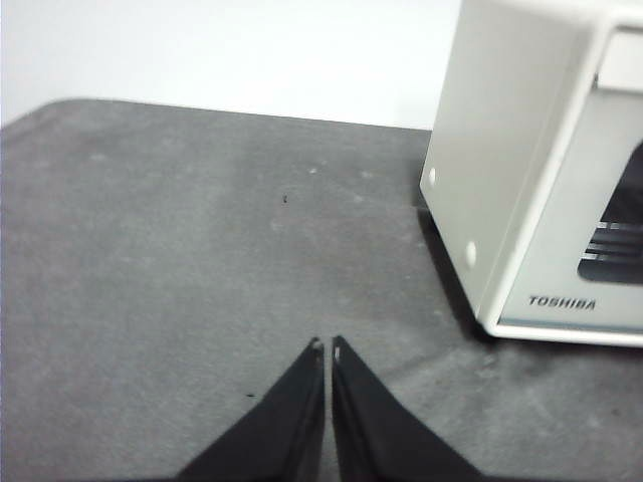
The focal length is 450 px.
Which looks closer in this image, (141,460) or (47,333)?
(141,460)

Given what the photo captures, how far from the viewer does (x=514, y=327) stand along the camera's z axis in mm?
277

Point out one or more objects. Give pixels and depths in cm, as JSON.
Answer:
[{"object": "oven", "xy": [543, 171], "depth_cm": 22.2}]

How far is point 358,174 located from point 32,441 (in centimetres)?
39.8

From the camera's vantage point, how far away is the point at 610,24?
0.616 feet

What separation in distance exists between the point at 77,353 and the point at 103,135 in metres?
0.365

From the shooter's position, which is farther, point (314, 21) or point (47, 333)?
point (314, 21)

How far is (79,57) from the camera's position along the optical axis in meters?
0.632

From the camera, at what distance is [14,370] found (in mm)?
253

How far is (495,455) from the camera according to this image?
0.239 meters

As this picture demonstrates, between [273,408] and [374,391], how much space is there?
0.020m

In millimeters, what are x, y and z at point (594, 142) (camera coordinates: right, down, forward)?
(124, -46, 214)

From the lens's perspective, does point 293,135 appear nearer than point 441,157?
No

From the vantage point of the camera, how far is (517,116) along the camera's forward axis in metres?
0.249

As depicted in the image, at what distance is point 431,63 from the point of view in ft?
2.120

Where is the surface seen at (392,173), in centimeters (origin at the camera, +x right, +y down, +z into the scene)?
(7.5, -8.2, 54.4)

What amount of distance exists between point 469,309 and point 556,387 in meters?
0.077

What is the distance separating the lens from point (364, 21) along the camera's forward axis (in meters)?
0.615
